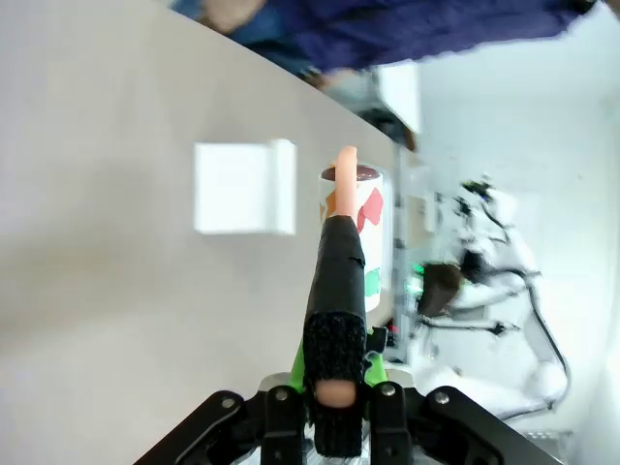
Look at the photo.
Operator: what is distance between the spot at pixel (246, 135) and the spot at pixel (512, 347)
Answer in m.
Robot: Close to 3.949 metres.
Operator: Order the spot at pixel (48, 268) and the spot at pixel (93, 301) by distance to the camera: which is closest?
Robot: The spot at pixel (48, 268), it seems.
Operator: Could you check if the spot at pixel (142, 413) is closer to the camera than 0.46 metres? (Y/N)
Robot: Y.
Operator: Is the spot at pixel (443, 114) nearer to the camera than the spot at pixel (512, 347), or the other way round?
Robot: It's the spot at pixel (512, 347).
Operator: If I drew a straight line from the spot at pixel (443, 114) to the spot at pixel (142, 413), how long would it be in m?
Robot: I get 4.296 metres.
Operator: depth from camera for the spot at pixel (246, 135)
Answer in m.
Robot: The spot at pixel (246, 135) sits about 0.470 metres away.
